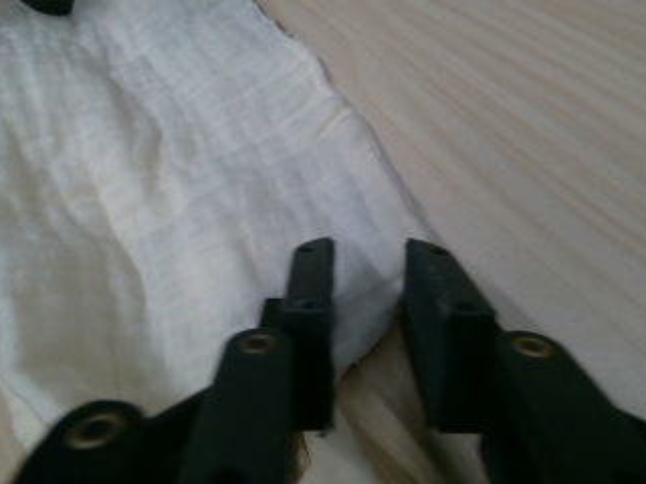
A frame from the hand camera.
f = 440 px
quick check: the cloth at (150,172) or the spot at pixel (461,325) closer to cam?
The spot at pixel (461,325)

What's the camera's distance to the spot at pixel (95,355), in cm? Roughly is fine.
10cm

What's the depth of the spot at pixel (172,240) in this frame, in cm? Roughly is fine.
12cm

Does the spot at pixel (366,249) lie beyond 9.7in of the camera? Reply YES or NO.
NO

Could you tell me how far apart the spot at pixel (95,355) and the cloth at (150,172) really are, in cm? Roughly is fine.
6cm

